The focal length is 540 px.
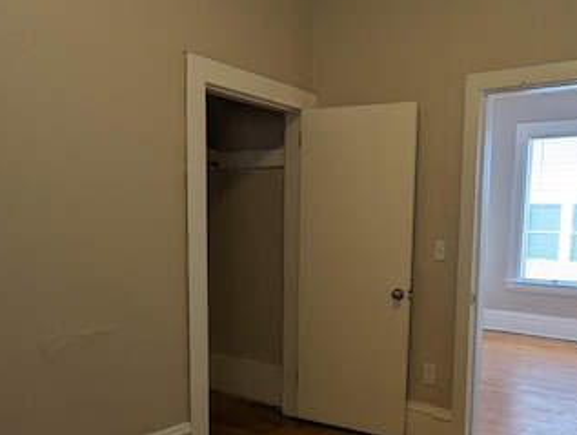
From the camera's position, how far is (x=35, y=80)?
2337 millimetres

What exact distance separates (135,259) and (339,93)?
5.38ft

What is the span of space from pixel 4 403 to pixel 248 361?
1.94 meters

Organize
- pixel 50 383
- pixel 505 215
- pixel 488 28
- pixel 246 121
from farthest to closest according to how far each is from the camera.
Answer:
1. pixel 505 215
2. pixel 246 121
3. pixel 488 28
4. pixel 50 383

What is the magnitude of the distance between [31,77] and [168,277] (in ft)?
3.30

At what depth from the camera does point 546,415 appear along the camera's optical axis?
338 cm

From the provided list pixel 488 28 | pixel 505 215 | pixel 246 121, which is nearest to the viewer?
pixel 488 28

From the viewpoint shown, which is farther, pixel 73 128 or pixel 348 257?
pixel 348 257

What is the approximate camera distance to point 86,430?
244 cm

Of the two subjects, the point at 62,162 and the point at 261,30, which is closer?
the point at 62,162

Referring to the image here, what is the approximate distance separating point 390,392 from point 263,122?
78.4 inches

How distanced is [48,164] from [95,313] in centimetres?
65

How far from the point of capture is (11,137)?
2.26 metres

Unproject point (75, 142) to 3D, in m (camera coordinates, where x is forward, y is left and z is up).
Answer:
(2.45, 0.85, 0.28)

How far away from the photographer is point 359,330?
10.5 ft

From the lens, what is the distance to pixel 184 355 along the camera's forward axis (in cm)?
283

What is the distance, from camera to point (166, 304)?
9.07 feet

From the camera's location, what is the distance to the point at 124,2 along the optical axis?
8.65 ft

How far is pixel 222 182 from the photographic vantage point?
4107 mm

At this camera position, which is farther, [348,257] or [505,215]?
[505,215]

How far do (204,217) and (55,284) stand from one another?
81 cm

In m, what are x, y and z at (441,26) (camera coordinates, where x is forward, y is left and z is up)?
(3.05, -0.86, 1.04)

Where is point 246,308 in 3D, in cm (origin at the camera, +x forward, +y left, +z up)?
(395, 29, -67)
